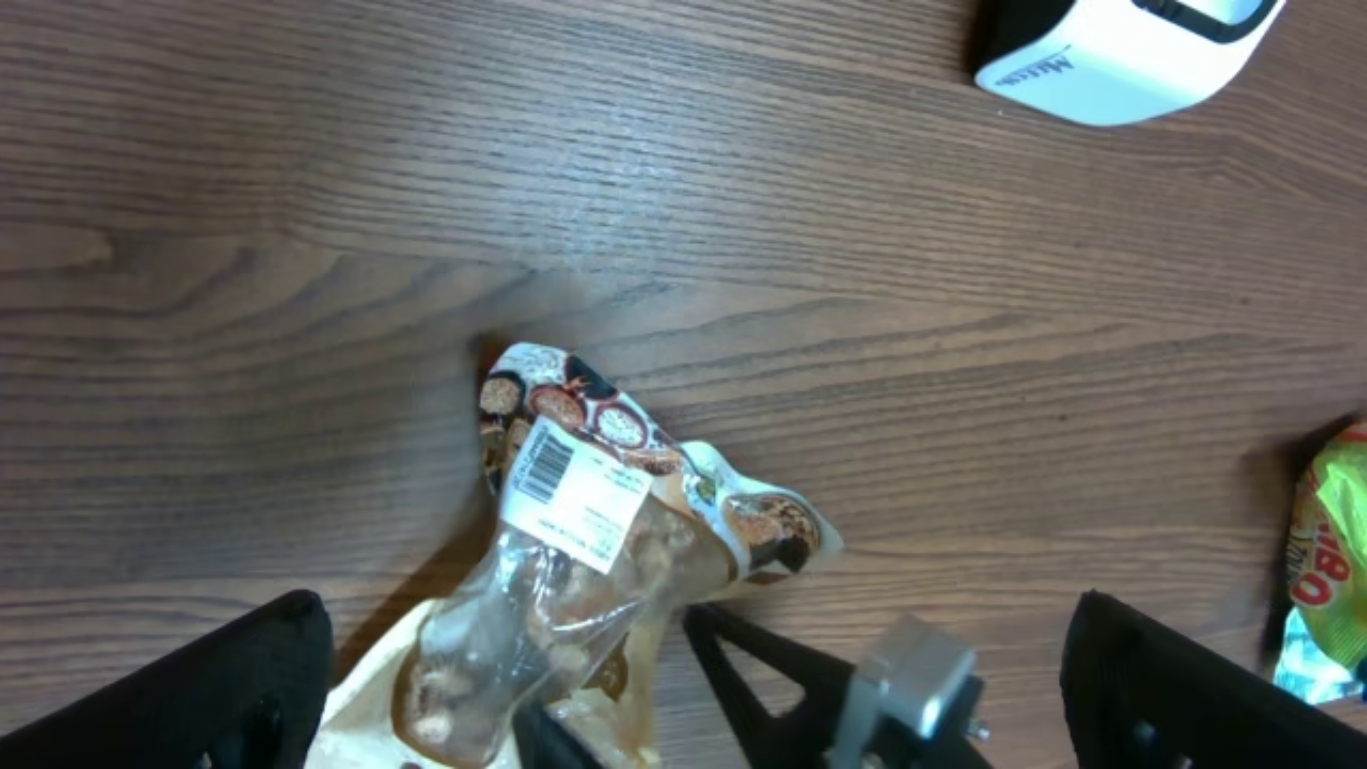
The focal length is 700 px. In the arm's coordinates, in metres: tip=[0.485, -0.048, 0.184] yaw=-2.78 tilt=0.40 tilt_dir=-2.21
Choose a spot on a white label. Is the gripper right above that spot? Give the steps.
White label: pixel (577, 492)
Going straight down, the gripper lands at: (530, 376)
Offset right in the image ≈ 0.012 m
Offset up in the image ≈ -0.038 m
Image right, in the arm's axes = (cos(yaw), sin(yaw)) = (cos(-2.78), sin(-2.78)) = (-0.935, -0.354)
Image up, in the arm's axes = (-sin(yaw), cos(yaw)) = (0.354, -0.935)
Move = offset right * image right + offset up * image up = 0.012 * (-0.935, -0.354) + (-0.038) * (0.354, -0.935) = (-0.025, 0.031) m
New position = tip + move = (0.485, -0.048) + (-0.025, 0.031) = (0.460, -0.017) m
Length of the move = sqrt((-0.025)^2 + 0.031^2) = 0.040 m
Lined up (within 0.02 m)? 0.040 >= 0.02, so no
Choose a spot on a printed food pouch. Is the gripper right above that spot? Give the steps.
Printed food pouch: pixel (637, 526)
Going straight down, the gripper lands at: (530, 376)
Offset right in the image ≈ 0.033 m
Offset up in the image ≈ -0.054 m
Image right, in the arm's axes = (cos(yaw), sin(yaw)) = (cos(-2.78), sin(-2.78)) = (-0.935, -0.354)
Image up, in the arm's axes = (-sin(yaw), cos(yaw)) = (0.354, -0.935)
Move = offset right * image right + offset up * image up = 0.033 * (-0.935, -0.354) + (-0.054) * (0.354, -0.935) = (-0.050, 0.039) m
New position = tip + move = (0.485, -0.048) + (-0.050, 0.039) = (0.435, -0.009) m
Length of the move = sqrt((-0.050)^2 + 0.039^2) = 0.063 m
Lined up (within 0.02 m)? 0.063 >= 0.02, so no
